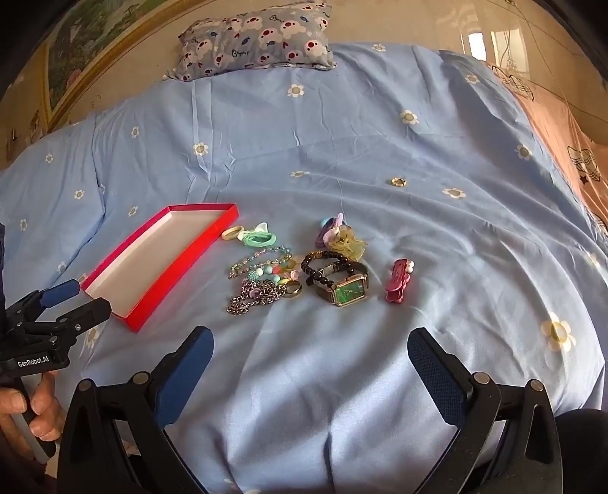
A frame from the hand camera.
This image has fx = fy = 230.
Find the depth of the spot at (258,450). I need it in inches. 4.7 in
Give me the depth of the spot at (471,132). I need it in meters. 0.442 m
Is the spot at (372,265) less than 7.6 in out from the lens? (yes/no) no
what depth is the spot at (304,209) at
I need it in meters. 0.378 m
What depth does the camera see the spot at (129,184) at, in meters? 0.629 m
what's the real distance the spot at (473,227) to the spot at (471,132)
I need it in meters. 0.411 m
